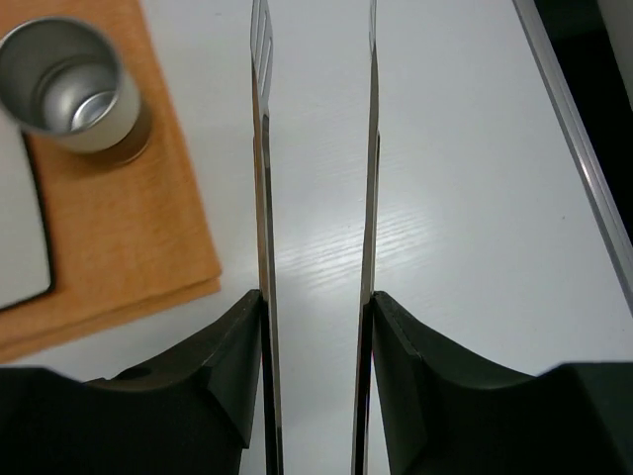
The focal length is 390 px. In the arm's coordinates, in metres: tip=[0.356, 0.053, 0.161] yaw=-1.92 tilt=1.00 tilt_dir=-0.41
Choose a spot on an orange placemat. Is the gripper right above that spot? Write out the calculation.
Orange placemat: pixel (135, 256)
Going straight down, the gripper lands at: (299, 298)
Error right in the image ≈ -0.129 m
Error up in the image ≈ 0.033 m
Image right, in the arm's axes = (cos(yaw), sin(yaw)) = (cos(-1.92), sin(-1.92)) = (-0.342, -0.940)
Image up, in the arm's axes = (-sin(yaw), cos(yaw)) = (0.940, -0.342)
Move = error right × image right + error up × image up = -0.129 × (-0.342, -0.940) + 0.033 × (0.940, -0.342) = (0.075, 0.110) m
Goal = tip + move = (0.356, 0.053) + (0.075, 0.110) = (0.431, 0.163) m
Distance to move = √(0.075² + 0.110²) = 0.133 m
Lined up (within 0.02 m)? 0.133 ≥ 0.02, so no
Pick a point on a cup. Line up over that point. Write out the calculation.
Cup: pixel (69, 91)
Going straight down, the gripper lands at: (299, 298)
Error right in the image ≈ -0.174 m
Error up in the image ≈ 0.155 m
Image right, in the arm's axes = (cos(yaw), sin(yaw)) = (cos(-1.92), sin(-1.92)) = (-0.342, -0.940)
Image up, in the arm's axes = (-sin(yaw), cos(yaw)) = (0.940, -0.342)
Move = error right × image right + error up × image up = -0.174 × (-0.342, -0.940) + 0.155 × (0.940, -0.342) = (0.205, 0.111) m
Goal = tip + move = (0.356, 0.053) + (0.205, 0.111) = (0.561, 0.164) m
Distance to move = √(0.205² + 0.111²) = 0.233 m
Lined up already (within 0.02 m)? 0.233 ≥ 0.02, so no
